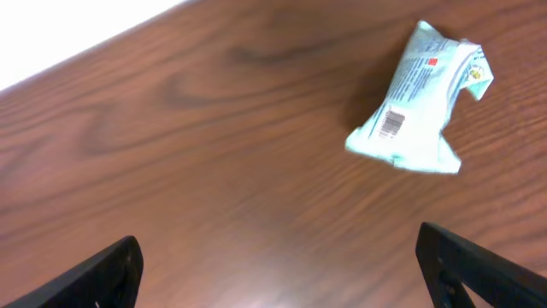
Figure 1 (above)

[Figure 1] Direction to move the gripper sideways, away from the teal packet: left.
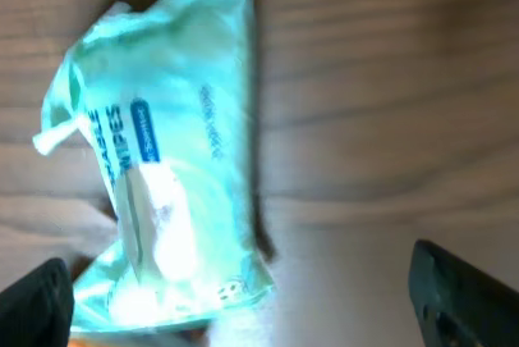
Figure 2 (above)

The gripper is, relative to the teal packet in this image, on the right.
